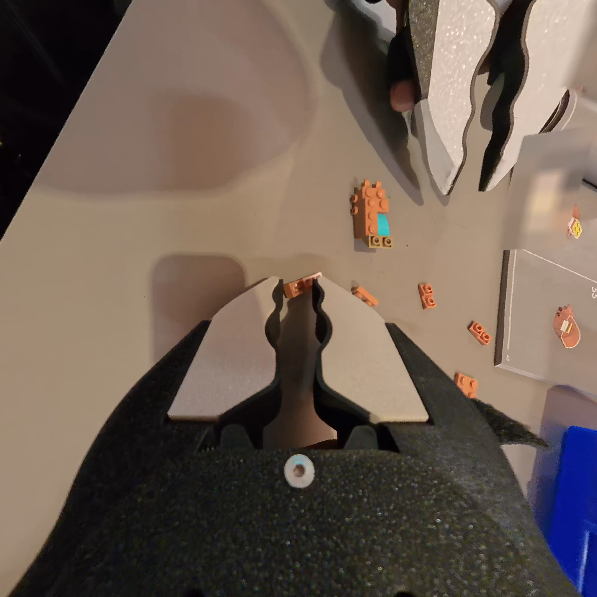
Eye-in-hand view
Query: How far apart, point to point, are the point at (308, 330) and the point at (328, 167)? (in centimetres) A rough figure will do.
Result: 11
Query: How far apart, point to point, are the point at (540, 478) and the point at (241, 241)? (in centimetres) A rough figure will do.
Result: 25
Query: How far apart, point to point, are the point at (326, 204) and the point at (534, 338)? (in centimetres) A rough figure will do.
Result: 18
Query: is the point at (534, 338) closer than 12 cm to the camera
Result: Nope.
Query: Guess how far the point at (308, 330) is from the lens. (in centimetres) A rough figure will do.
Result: 15
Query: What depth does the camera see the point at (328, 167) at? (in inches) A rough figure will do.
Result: 7
